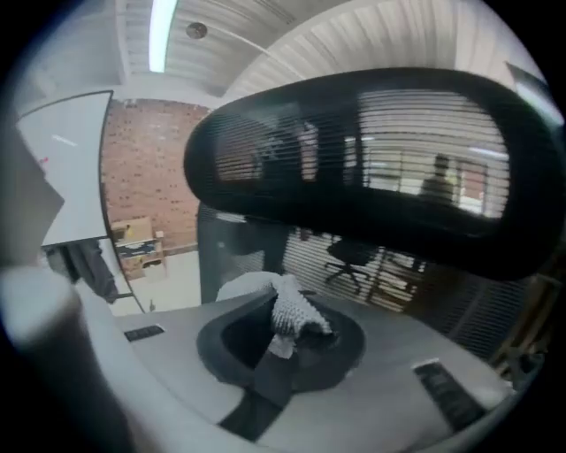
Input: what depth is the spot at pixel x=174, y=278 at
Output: Approximately 131.8 centimeters.
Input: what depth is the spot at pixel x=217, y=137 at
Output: Approximately 13.4 centimeters.
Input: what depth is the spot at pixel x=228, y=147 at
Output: Approximately 13.3 centimeters.
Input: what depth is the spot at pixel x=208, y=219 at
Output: Approximately 22.1 centimeters.
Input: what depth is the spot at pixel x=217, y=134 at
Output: Approximately 13.3 centimeters.
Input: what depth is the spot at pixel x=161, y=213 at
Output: Approximately 156.7 centimeters.
